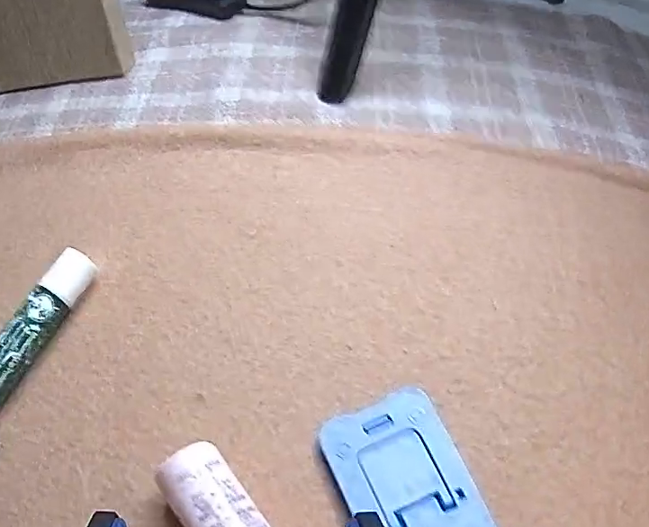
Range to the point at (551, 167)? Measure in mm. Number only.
221

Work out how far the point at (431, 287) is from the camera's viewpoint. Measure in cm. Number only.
18.9

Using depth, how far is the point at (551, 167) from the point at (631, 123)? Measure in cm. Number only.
7.2

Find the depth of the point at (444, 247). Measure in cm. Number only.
19.8

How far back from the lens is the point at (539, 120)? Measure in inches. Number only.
9.5

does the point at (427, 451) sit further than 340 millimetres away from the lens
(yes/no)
no

